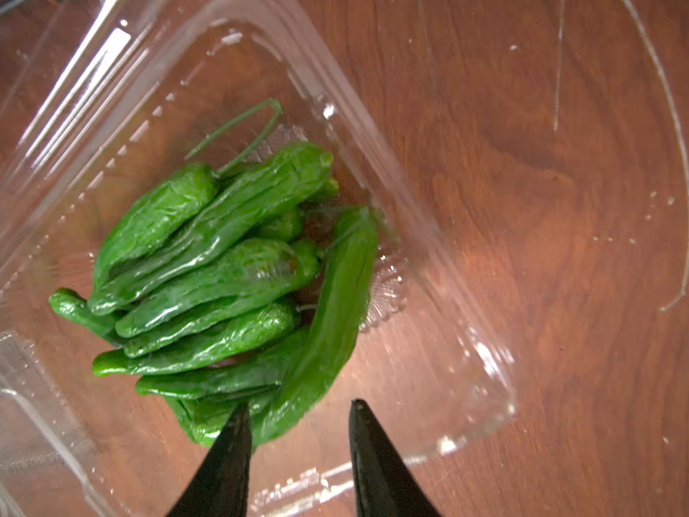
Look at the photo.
Which lies at a shorter distance from the camera: the spot at <80, 272> or the small green peppers near <217, 277>? Answer in a sentence.
Checking the spot at <80, 272> against the small green peppers near <217, 277>, the one with less depth is the small green peppers near <217, 277>.
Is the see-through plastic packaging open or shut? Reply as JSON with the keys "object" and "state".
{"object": "see-through plastic packaging", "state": "open"}
What's the camera depth reading for the open container near <441, 341>? Report lengths in cm. A rough figure will do. Answer in a sentence.
Relative to the camera, the open container near <441, 341> sits at a depth of 14 centimetres.
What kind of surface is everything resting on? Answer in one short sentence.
Everything is resting on a reddish-brown wooden surface with some scratches.
Guess how far the spot at <540, 489> is from the lens. Report lengths in cm. A rough figure will do. Answer in a sentence.
The spot at <540, 489> appears at a camera distance of 16 centimetres.
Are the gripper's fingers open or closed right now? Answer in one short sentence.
The gripper is open, with a gap between its two dark fingers.
